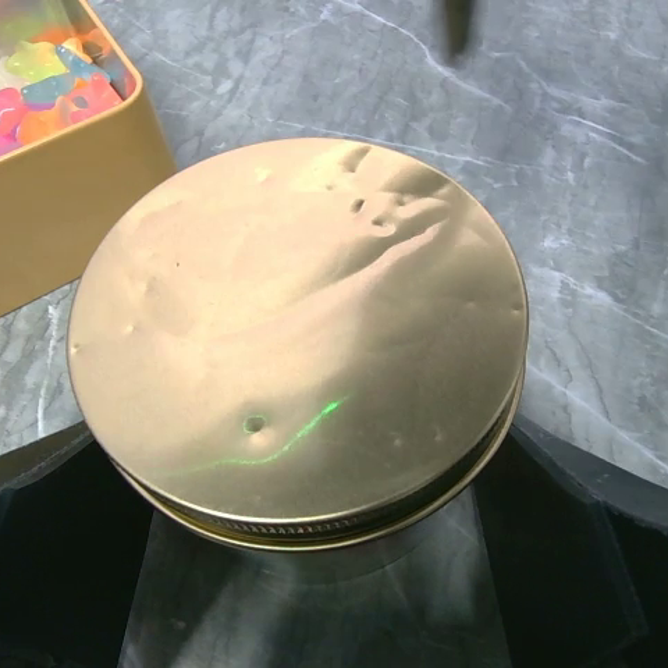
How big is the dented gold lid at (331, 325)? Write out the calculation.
Physical size ≈ 7.8 cm
Edge pixels: (71, 370), (525, 292)
Size in the image = √((525 - 71)² + (370 - 292)²) = 461 px
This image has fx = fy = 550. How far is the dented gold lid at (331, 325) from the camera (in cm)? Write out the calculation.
Depth = focal length · physical size / size in the image = 550 · 7.8 / 461 = 9.3 cm
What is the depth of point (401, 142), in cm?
20.9
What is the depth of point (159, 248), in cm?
10.1
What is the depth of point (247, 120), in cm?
21.8
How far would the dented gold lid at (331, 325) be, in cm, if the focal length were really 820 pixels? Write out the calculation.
Depth = focal length · physical size / size in the image = 820 · 7.8 / 461 = 13.9 cm
